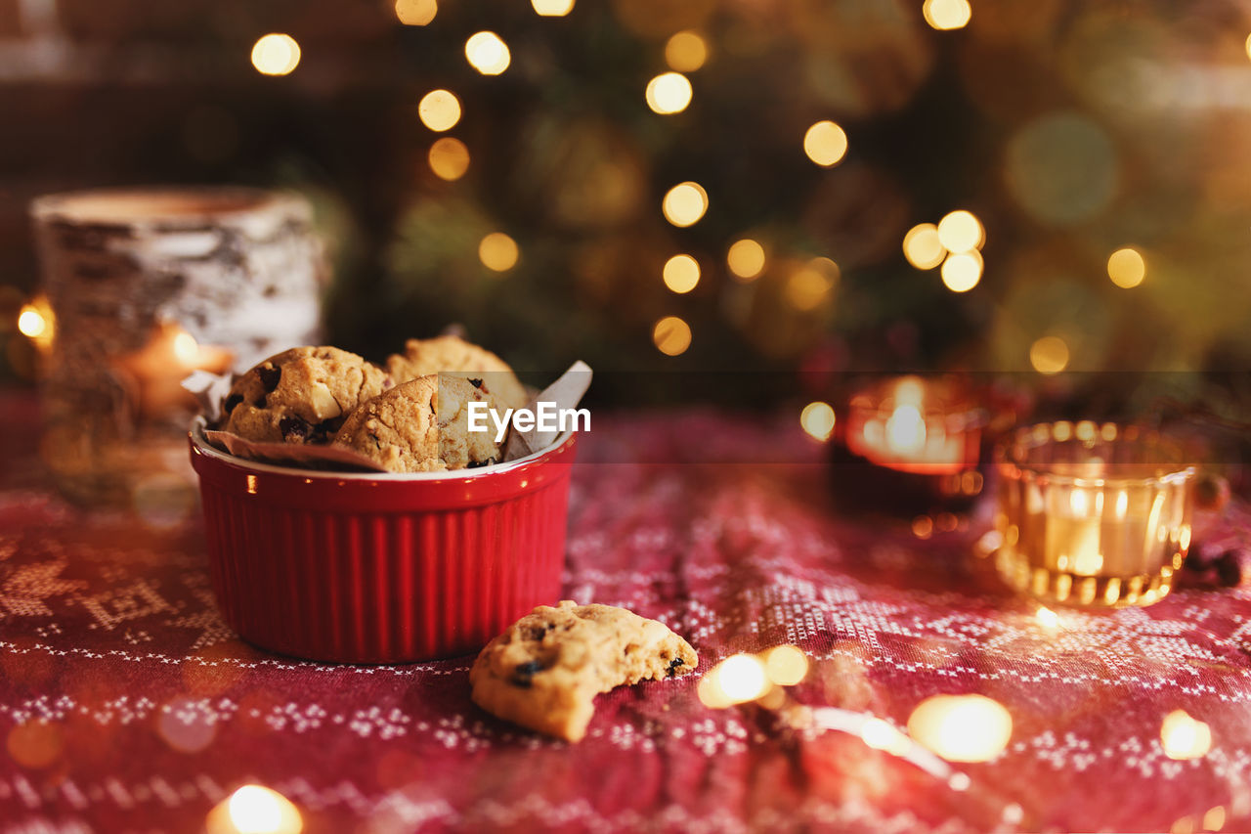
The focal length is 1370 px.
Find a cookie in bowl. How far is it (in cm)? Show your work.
Position in the image: (422, 426)
Opposite edges: (335, 435), (492, 432)
Apparent span = √((492 - 335)² + (435 - 432)²) = 157 px
Physical span ≈ 4.0 cm
Depth = focal length · physical span / apparent span = 1370 · 4.0 / 157 = 34.9 cm
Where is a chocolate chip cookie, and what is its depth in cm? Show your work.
Position in the image: (572, 665)
Opposite edges: (474, 687), (684, 640)
Apparent span = √((684 - 474)² + (687 - 640)²) = 215 px
Physical span ≈ 5.4 cm
Depth = focal length · physical span / apparent span = 1370 · 5.4 / 215 = 34.4 cm
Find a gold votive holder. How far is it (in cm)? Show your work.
Position in the image: (1093, 513)
Opposite edges: (1000, 499), (1189, 529)
Apparent span = √((1189 - 1000)² + (529 - 499)²) = 191 px
Physical span ≈ 5.5 cm
Depth = focal length · physical span / apparent span = 1370 · 5.5 / 191 = 39.5 cm
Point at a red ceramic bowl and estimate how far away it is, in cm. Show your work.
Position in the image: (382, 552)
Opposite edges: (209, 556), (562, 548)
Apparent span = √((562 - 209)² + (556 - 548)²) = 353 px
Physical span ≈ 9.2 cm
Depth = focal length · physical span / apparent span = 1370 · 9.2 / 353 = 35.7 cm
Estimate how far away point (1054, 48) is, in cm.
51.4
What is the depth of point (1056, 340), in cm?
55.1
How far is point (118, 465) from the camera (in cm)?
46.3
